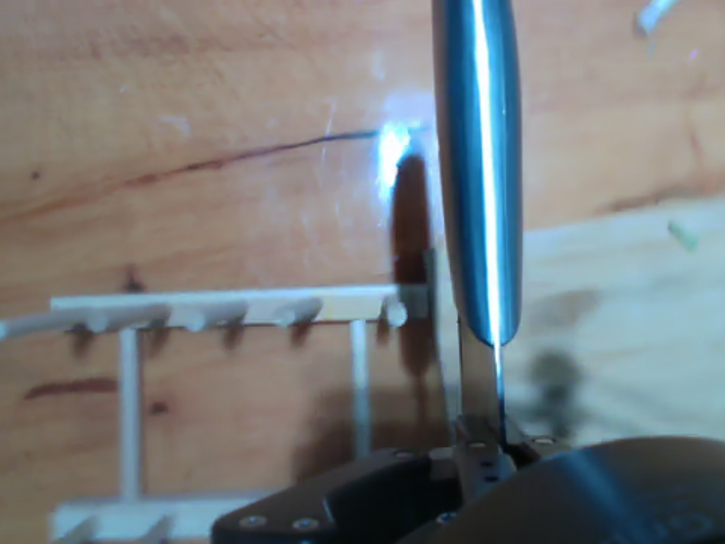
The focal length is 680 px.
Q1. What is the distance between the camera and point 92,24? Round it. Reply in plain English.
A1. It's about 0.40 m away.

Q2. I'd like the distance from the camera to point 657,126. Round it. Reply in plain English.
A2. Depth: 0.40 m.

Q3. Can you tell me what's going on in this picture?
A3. A dark gripper and a shiny, rounded metal object are seen close up above a wooden surface, with a pale rack with pegs off to the left.

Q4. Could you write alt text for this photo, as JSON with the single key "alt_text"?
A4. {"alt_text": "Close-up view of a dark gripper and a shiny metal object over a wooden surface, beside a pale pegged rack"}

Q5. Which is farther away in this picture, the rack at 210,316 or the spot at 476,166? Reply in plain English.
A5. Probably the rack.

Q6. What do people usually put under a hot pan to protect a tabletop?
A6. A trivet or heat-proof mat

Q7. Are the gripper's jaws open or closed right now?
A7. Closed, or nearly so

